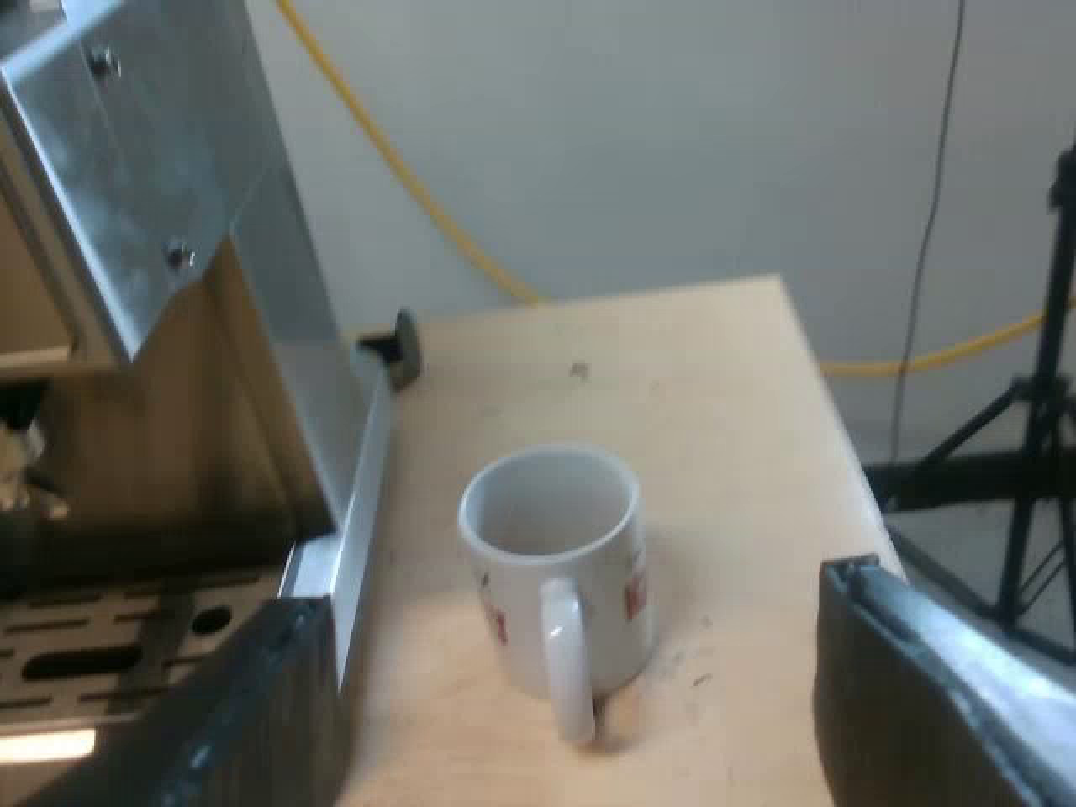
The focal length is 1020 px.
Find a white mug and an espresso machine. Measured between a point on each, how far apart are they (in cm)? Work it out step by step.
White mug: pixel (550, 520), depth ≈ 50.5 cm
Espresso machine: pixel (195, 424), depth ≈ 48.2 cm
Offset in the image plane ≈ 17.2 cm
Depth offset = 50.5 − 48.2 = 2.3 cm
Straight-line distance = √(offset in the image plane² + depth offset²) = √(17.2² + 2.3²) = 17.4 cm
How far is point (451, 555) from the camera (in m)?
0.574
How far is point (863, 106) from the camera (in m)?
1.234
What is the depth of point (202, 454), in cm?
49.2
